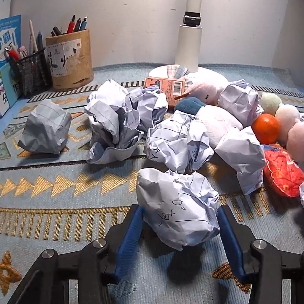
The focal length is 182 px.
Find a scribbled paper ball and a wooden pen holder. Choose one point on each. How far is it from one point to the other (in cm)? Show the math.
Scribbled paper ball: at (178, 206), depth ≈ 10.2 cm
Wooden pen holder: at (70, 58), depth ≈ 25.8 cm
Offset in the image plane ≈ 30.2 cm
Depth offset = 25.8 − 10.2 = 15.6 cm
Total distance = √(offset in the image plane² + depth offset²) = √(30.2² + 15.6²) = 34.0 cm
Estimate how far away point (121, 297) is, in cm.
9.5
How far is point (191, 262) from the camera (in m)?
0.119
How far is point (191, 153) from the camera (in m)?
0.158
